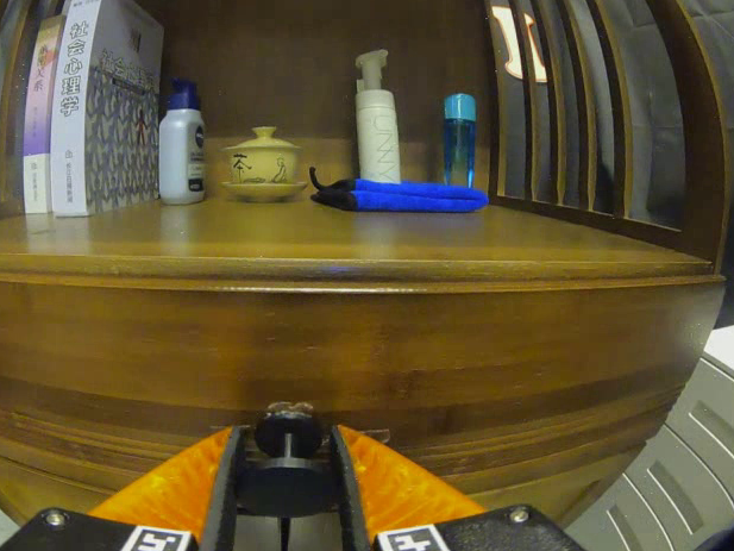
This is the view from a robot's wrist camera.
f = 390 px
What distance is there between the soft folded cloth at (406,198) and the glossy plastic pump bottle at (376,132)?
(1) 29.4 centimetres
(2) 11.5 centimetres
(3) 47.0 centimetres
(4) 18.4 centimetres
2
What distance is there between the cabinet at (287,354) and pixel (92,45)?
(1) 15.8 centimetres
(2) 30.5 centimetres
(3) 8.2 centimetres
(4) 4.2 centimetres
2
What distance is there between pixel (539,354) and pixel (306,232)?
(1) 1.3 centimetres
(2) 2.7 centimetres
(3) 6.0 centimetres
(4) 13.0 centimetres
4
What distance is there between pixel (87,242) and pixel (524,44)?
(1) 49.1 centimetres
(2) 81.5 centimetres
1
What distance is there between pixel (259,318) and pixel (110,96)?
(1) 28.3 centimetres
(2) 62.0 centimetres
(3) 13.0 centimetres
1
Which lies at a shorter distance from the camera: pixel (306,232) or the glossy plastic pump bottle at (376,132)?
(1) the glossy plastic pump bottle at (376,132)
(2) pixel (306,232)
2
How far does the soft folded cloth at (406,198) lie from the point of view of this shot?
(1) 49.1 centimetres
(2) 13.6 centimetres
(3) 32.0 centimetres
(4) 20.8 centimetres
3
